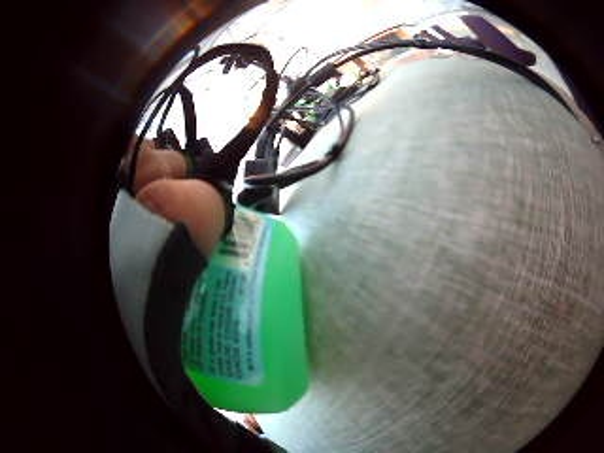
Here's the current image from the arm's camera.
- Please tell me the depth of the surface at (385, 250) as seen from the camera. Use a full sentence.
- From where the picture was taken, the surface at (385, 250) is about 5.4 centimeters away.
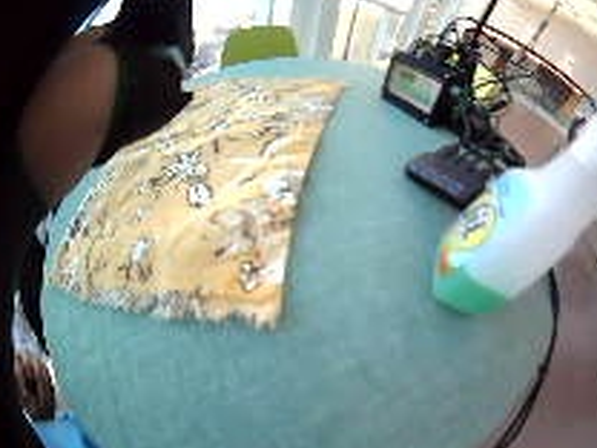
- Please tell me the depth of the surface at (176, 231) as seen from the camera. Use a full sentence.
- From where the picture was taken, the surface at (176, 231) is about 21.3 centimeters away.
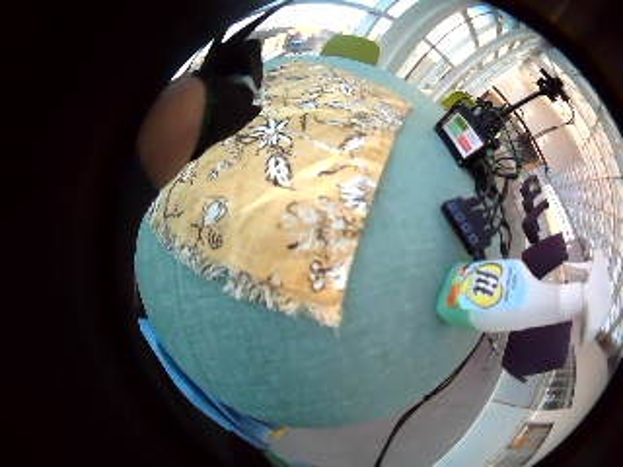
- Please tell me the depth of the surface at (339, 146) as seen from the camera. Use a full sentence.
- From where the picture was taken, the surface at (339, 146) is about 18.4 centimeters away.
